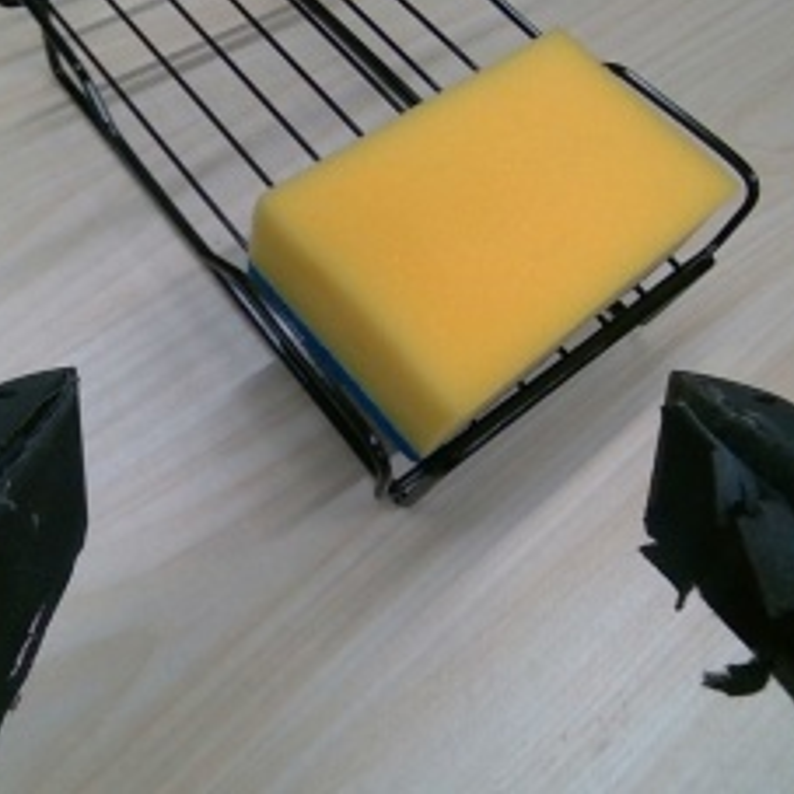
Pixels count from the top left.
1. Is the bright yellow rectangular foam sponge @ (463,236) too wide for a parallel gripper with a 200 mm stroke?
no
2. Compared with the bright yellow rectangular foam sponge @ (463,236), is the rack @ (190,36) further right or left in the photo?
left
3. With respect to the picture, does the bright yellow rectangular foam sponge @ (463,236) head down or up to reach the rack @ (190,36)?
up
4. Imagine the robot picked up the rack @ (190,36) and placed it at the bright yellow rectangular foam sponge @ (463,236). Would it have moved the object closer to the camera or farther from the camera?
closer
